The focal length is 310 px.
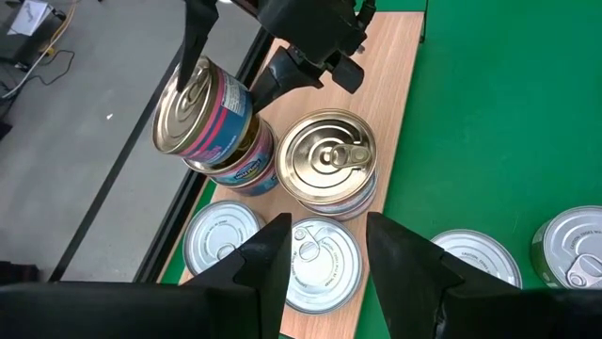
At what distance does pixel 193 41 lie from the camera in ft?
0.689

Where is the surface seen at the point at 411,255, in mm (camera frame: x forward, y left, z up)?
(71, -25, -19)

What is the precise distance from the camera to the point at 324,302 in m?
0.257

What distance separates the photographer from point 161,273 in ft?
1.286

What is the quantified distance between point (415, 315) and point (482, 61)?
0.408 metres

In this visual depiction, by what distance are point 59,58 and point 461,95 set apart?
3134 millimetres

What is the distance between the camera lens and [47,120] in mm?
2209

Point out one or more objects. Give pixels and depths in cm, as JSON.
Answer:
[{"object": "silver tin", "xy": [324, 264], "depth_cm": 27.1}, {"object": "gold-lid tin", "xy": [328, 161], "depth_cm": 24.8}, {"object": "shelf", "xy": [390, 70], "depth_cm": 36.2}, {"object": "blue-and-pink tin", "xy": [203, 107], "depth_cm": 22.4}]

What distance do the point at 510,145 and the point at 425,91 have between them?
0.380 ft

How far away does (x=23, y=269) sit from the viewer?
1653 millimetres

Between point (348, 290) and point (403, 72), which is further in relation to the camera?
point (403, 72)

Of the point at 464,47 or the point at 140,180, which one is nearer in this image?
the point at 464,47

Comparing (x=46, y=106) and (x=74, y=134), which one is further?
(x=46, y=106)

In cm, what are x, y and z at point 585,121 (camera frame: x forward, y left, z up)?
(32.2, -30.1, 5.4)

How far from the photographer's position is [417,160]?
1.175ft

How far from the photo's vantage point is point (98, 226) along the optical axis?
1.724 metres

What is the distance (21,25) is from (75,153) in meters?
1.445

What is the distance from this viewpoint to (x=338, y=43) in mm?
177
